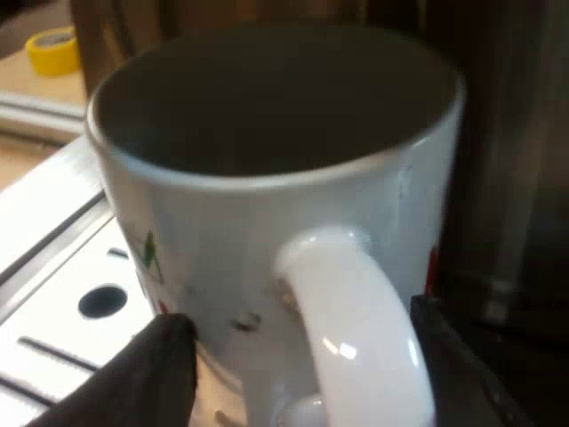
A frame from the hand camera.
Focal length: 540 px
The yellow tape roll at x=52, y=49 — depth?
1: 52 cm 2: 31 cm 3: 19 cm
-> 1: 52 cm
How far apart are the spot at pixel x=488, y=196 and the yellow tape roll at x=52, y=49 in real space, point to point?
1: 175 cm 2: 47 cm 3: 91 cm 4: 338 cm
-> 2: 47 cm
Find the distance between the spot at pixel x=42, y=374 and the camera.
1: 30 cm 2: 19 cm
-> 2: 19 cm
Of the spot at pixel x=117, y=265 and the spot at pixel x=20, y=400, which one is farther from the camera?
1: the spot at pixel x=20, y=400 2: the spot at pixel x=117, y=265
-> 2: the spot at pixel x=117, y=265
